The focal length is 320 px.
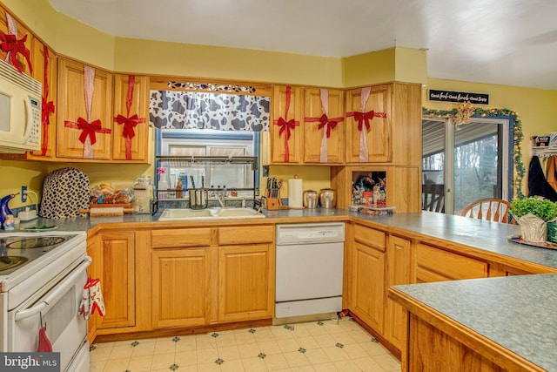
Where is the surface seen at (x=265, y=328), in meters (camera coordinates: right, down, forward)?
(-0.11, 1.16, 2.65)

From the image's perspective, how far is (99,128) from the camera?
2.64 metres

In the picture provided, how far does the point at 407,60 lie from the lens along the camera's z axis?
2979mm

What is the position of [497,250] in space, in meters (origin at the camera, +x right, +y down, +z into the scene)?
(1.05, 0.31, 1.56)

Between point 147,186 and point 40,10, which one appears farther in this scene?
point 147,186

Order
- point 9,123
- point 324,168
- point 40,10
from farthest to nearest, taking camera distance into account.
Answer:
point 324,168
point 40,10
point 9,123

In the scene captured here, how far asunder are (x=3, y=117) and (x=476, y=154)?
4.76m

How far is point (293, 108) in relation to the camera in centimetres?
312

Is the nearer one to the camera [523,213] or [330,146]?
[523,213]

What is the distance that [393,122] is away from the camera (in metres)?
2.96

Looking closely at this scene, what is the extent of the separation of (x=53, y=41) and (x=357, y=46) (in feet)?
7.98

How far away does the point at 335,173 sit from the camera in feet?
11.2

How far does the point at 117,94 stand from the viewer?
274cm

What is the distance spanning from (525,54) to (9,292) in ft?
13.8

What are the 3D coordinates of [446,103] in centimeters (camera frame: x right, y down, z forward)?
(207, -102, 400)

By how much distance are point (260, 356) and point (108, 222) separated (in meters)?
1.44

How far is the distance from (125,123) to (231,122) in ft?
2.98

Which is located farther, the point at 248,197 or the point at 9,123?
the point at 248,197

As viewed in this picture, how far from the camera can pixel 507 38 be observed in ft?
9.09

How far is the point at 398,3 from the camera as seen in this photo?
2.22 meters

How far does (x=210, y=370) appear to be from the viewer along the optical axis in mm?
2064

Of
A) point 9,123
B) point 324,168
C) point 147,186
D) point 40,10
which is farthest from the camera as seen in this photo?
point 324,168

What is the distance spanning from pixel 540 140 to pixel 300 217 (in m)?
3.66
